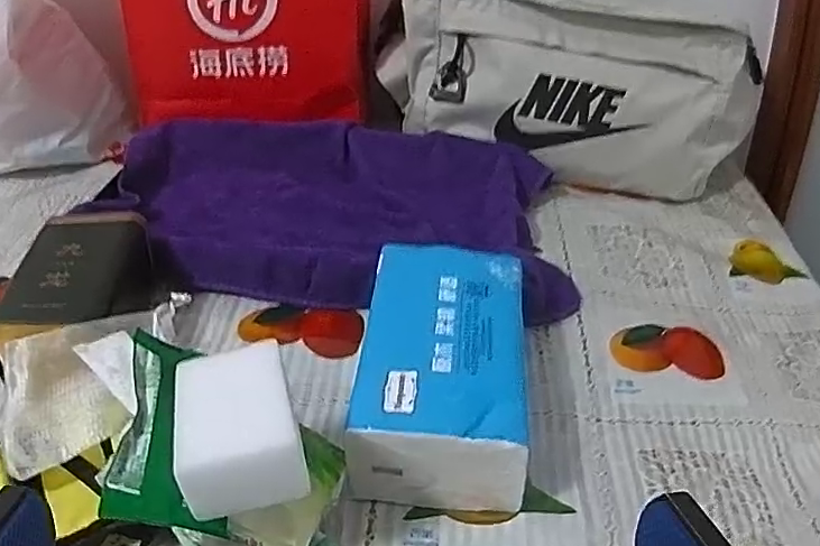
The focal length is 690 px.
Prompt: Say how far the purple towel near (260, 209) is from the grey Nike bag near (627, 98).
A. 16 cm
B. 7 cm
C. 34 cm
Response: C

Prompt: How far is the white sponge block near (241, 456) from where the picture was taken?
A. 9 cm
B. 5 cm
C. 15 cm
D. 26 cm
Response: D

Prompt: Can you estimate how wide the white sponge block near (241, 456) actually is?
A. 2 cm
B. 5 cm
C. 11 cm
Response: B

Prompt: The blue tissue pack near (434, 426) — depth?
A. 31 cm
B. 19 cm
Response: A

